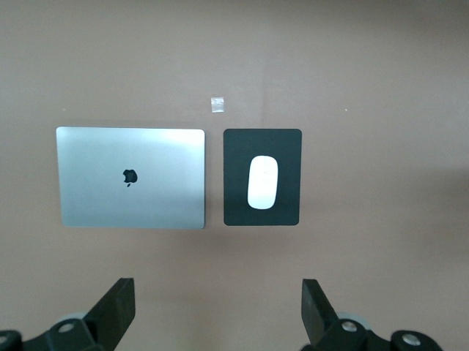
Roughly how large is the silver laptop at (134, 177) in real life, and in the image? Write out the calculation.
Actual span: about 30.3 cm
Opposite edges: (59, 176), (203, 179)
Span in pixels = sqrt((203 - 59)^2 + (179 - 176)^2) = 144 px
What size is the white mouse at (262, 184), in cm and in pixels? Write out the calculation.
Actual span: about 11.4 cm
Opposite edges: (260, 209), (265, 156)
Span in pixels = sqrt((265 - 260)^2 + (209 - 156)^2) = 53 px
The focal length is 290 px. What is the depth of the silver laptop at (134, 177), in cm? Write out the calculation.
Distance from the camera = focal length * actual span / span in pixels = 290 * 30.3 / 144 = 61.0 cm
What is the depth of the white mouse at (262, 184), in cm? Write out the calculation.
Distance from the camera = focal length * actual span / span in pixels = 290 * 11.4 / 53 = 62.4 cm
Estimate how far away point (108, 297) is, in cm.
12.9
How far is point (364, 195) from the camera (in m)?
0.611
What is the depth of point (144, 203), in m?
0.597
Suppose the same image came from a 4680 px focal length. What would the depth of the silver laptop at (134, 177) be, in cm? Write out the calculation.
Distance from the camera = focal length * actual span / span in pixels = 4680 * 30.3 / 144 = 984.8 cm
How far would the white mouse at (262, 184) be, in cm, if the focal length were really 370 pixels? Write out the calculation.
Distance from the camera = focal length * actual span / span in pixels = 370 * 11.4 / 53 = 79.6 cm
